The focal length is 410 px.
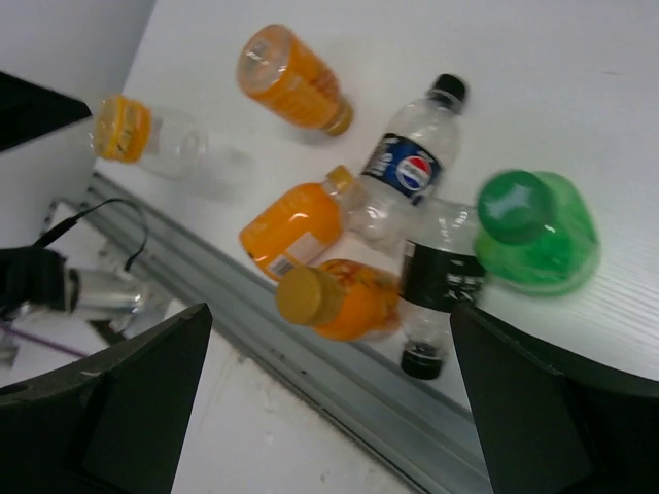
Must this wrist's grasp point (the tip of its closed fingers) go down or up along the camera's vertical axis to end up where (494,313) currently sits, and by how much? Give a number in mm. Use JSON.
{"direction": "down", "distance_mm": 25}

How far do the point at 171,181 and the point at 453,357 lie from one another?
444mm

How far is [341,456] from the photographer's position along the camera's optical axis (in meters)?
0.352

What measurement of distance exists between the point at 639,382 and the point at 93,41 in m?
0.909

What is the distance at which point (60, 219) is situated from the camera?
76.3 centimetres

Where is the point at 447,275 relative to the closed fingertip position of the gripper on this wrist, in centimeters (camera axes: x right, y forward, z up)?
(7.8, 12.3, 0.6)

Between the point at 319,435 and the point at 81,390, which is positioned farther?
the point at 319,435

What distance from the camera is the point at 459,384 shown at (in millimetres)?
313

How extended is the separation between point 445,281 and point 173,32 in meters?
0.605

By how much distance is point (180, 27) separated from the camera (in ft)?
2.034

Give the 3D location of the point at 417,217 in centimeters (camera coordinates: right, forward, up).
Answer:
(6.2, 30.4, 2.4)

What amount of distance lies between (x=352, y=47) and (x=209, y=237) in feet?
0.901

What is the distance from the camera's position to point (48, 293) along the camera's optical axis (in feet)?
1.463

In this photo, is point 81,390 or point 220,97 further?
point 220,97

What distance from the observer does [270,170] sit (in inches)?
18.22

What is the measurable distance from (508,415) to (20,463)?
0.331 feet

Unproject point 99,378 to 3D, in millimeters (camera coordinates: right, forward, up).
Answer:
(-48, 82, -26)

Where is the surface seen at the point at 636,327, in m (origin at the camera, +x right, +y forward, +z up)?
(0.196, 0.259, -0.050)

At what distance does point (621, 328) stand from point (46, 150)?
2.919ft

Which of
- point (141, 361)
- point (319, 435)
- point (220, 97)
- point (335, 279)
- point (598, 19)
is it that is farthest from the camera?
point (220, 97)

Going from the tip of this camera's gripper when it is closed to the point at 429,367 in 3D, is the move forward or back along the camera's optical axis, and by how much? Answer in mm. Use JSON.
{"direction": "forward", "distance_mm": 152}

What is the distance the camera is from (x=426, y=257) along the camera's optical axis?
0.905 feet

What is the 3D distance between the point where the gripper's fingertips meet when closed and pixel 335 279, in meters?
0.130

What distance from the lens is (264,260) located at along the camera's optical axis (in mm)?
358

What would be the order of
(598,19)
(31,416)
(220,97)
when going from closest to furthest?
(31,416), (598,19), (220,97)

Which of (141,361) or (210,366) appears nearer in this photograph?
(141,361)

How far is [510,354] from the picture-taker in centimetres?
10.0
